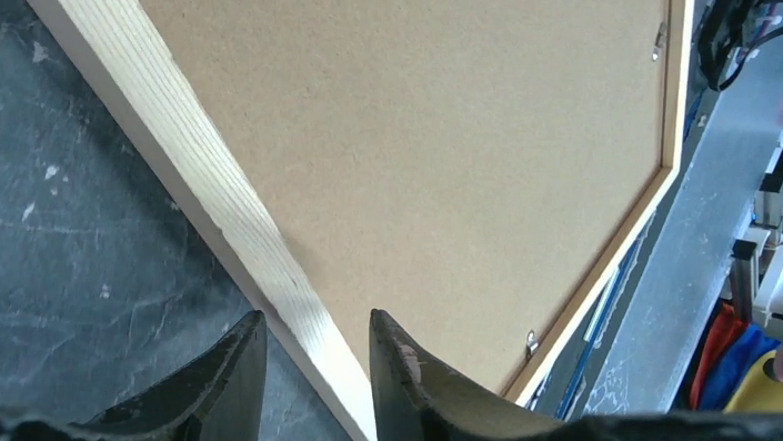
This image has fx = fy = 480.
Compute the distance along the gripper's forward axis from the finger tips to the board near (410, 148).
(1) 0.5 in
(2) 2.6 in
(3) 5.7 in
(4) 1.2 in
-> 2
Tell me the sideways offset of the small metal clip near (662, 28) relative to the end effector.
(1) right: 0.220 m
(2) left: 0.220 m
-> 1
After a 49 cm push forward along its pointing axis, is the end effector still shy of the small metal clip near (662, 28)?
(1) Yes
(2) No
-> 2
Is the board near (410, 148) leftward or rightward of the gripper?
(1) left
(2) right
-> 2
